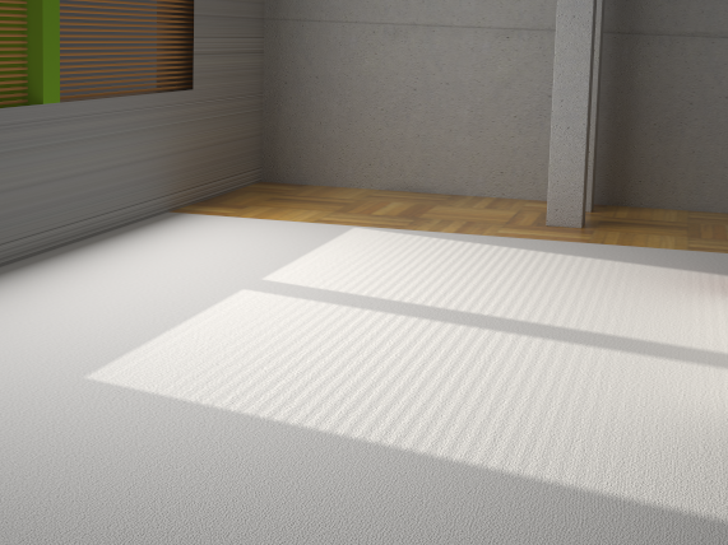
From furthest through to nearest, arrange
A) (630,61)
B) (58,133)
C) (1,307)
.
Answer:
(630,61) → (58,133) → (1,307)

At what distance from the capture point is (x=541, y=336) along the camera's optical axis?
156 inches

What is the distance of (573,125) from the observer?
6064mm

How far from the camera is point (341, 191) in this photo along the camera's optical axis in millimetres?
7312

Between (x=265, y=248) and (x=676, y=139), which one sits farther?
(x=676, y=139)

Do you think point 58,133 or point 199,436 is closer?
point 199,436

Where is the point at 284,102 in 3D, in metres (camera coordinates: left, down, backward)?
(0.52, -1.13, -7.51)

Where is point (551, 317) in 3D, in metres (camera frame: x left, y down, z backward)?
(-0.71, 0.17, -4.23)

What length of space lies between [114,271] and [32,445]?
78.4 inches

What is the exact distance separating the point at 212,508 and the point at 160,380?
3.09ft

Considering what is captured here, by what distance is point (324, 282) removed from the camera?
15.6 ft

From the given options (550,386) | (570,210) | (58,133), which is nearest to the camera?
(550,386)

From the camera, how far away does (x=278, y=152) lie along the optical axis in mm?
7592

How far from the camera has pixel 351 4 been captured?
7250 millimetres

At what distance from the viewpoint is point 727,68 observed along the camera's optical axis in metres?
6.66

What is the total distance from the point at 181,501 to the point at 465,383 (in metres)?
1.11

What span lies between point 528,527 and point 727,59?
195 inches

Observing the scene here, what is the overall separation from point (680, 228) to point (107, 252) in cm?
310

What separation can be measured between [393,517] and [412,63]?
506 centimetres

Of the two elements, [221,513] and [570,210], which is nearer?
[221,513]

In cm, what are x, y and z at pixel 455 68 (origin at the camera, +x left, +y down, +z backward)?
(-59, -131, -714)

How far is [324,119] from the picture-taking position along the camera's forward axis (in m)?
7.45

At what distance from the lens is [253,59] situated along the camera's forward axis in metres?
7.32
